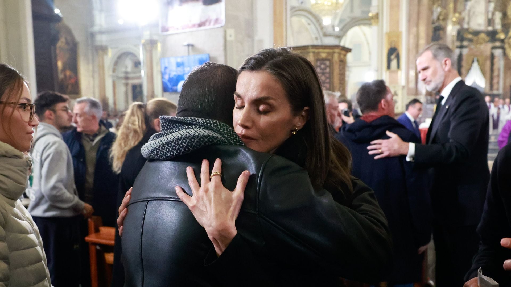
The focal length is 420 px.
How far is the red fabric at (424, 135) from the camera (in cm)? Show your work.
Edge pixels: (423, 127), (423, 144)
True size ≈ 27.5 cm
Size in the image = 144 - 127 = 17 px
Distance = focal length × true size / size in the image = 420 × 27.5 / 17 = 679.4 cm
